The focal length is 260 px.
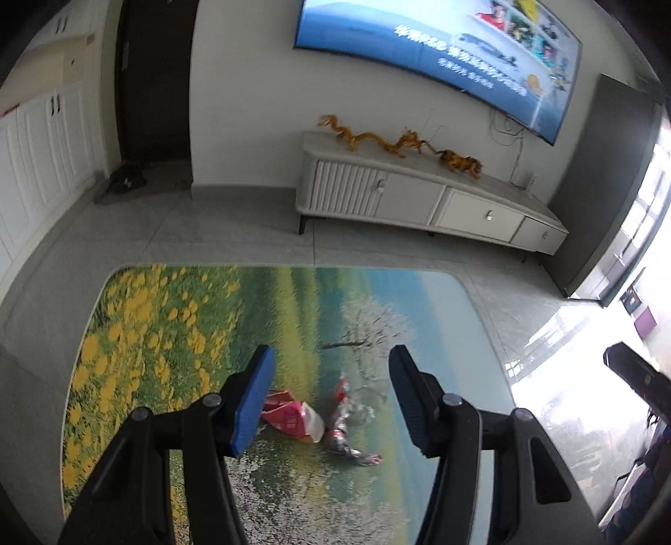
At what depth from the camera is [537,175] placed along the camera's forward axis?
48.45 inches

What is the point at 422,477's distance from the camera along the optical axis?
0.196m

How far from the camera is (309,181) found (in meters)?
0.973

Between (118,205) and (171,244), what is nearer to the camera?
(171,244)

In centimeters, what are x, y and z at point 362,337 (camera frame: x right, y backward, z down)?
(3.7, -30.5, 6.7)

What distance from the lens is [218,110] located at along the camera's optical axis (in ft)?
3.056

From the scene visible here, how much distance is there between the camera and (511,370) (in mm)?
840

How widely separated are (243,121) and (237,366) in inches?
46.10

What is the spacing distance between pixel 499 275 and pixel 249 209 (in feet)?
4.751

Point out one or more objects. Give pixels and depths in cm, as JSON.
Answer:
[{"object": "rug", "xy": [167, 335], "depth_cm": 25.6}, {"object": "floor", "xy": [235, 231], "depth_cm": 112.0}]

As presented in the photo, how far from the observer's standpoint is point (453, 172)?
108.6 cm

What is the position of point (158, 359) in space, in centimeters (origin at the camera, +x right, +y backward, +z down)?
(-19.7, -23.4, 8.8)

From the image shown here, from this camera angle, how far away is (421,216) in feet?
3.741

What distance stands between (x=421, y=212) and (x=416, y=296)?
2.883 ft

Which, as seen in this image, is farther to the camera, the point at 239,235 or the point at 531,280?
the point at 531,280

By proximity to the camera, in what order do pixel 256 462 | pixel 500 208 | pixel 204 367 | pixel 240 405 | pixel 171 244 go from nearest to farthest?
1. pixel 240 405
2. pixel 256 462
3. pixel 204 367
4. pixel 171 244
5. pixel 500 208

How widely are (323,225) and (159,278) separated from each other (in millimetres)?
1008

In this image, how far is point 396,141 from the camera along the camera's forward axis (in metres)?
1.106
